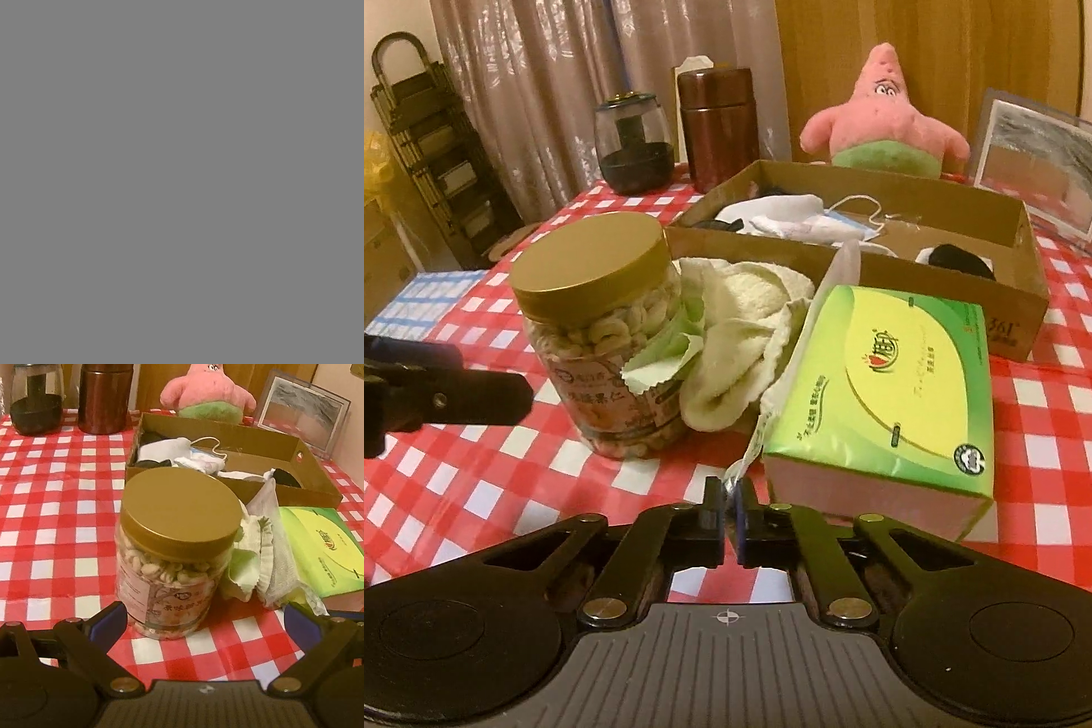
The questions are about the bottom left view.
> What distance separates the surface at column 216, row 511 from the camera? Report lengths in inches. Leave out the unit.
8.0
> Answer this for the image: the gold-lidded nut jar near column 176, row 548 closer to the camera than the surface at column 2, row 543? True or false?
true
> I'd like to know the distance between the surface at column 216, row 511 and the gold-lidded nut jar near column 176, row 548. Report lengths in inches. Leave out the unit.
1.8
> Find the depth of the surface at column 219, row 512. Report lengths in inches. Leave out the unit.
8.0
